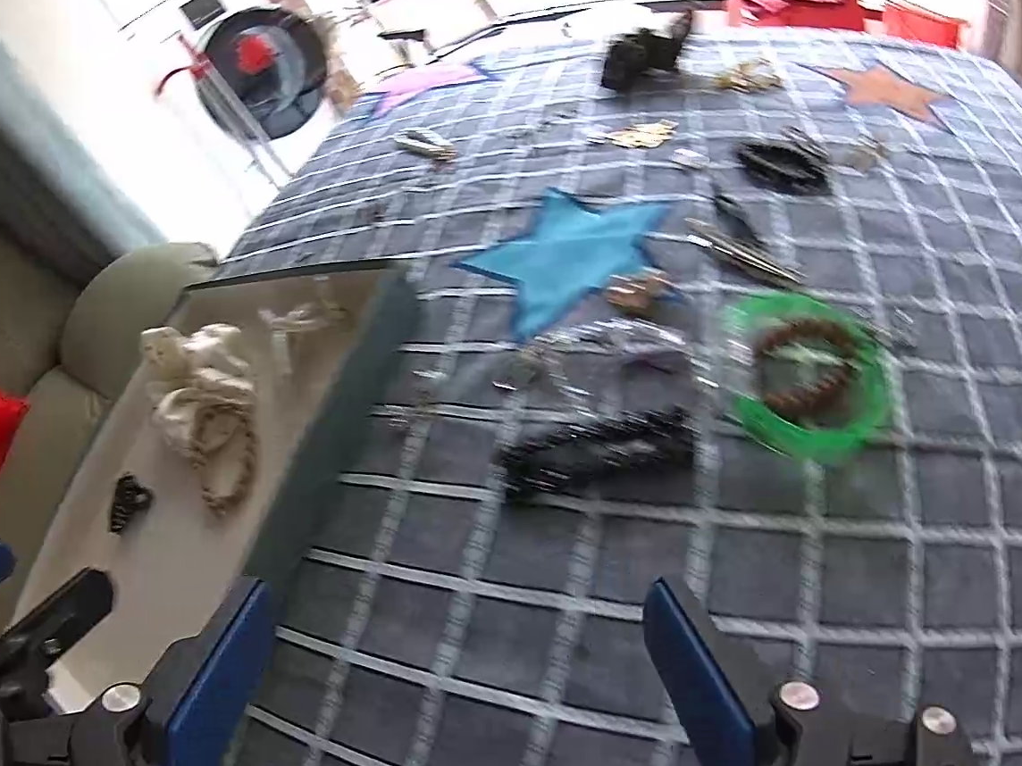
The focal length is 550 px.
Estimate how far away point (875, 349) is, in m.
0.18
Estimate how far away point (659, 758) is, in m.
0.15
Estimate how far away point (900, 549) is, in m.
0.15
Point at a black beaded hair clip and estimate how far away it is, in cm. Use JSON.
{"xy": [633, 441], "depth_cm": 20.8}
